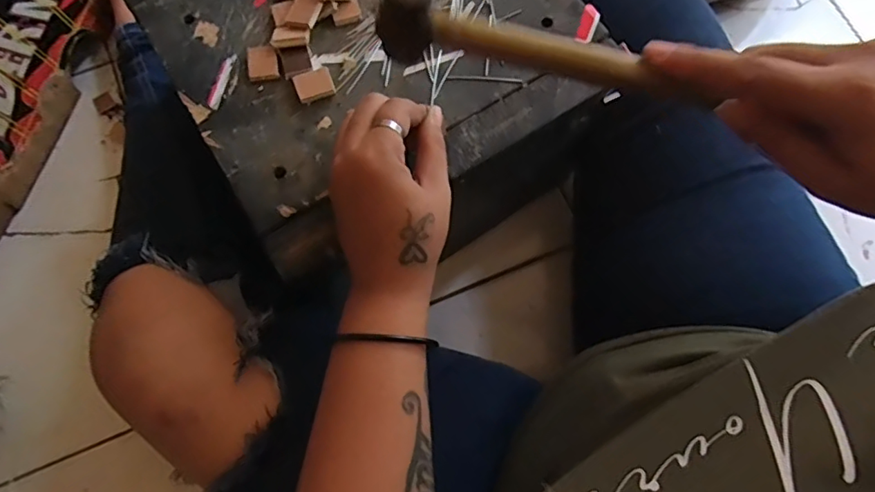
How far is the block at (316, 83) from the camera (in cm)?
36.8
